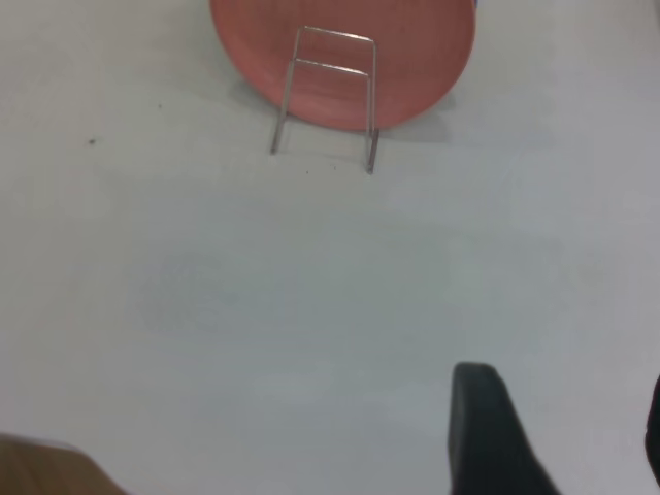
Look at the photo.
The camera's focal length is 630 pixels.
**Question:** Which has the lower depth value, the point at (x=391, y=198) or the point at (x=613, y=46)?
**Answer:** the point at (x=391, y=198)

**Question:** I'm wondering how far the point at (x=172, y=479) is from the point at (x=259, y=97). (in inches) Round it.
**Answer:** about 13 inches

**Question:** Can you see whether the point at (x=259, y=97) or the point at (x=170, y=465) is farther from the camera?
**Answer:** the point at (x=259, y=97)

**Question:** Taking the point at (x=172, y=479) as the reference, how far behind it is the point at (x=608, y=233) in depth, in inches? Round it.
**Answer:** about 5 inches

